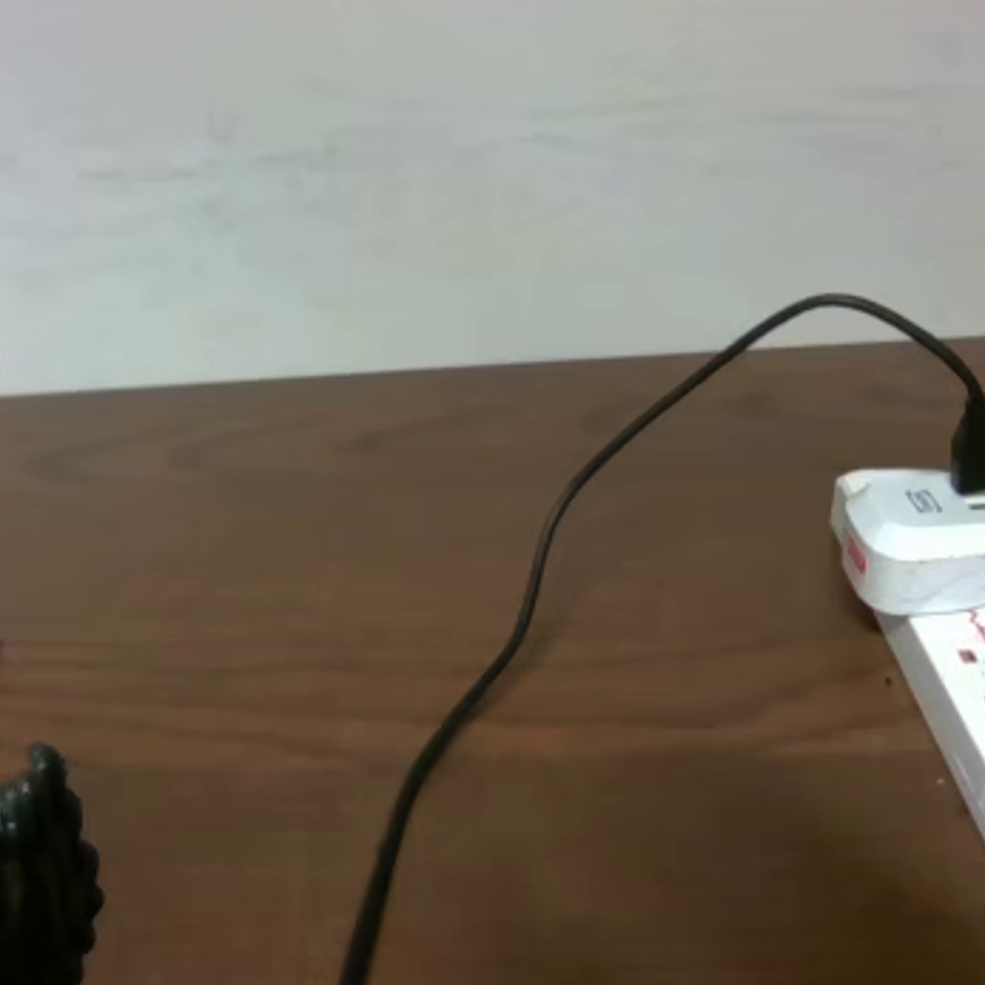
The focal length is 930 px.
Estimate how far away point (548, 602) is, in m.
0.394
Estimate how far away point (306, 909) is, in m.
0.275
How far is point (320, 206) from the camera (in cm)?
55.9
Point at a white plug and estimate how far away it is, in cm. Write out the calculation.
Location: (946, 550)
Endpoints: (945, 473), (945, 610)
Span in the image = 610 - 473 = 137 px
Real span ≈ 5.1 cm
Depth = focal length · real span / span in the image = 930 · 5.1 / 137 = 34.6 cm
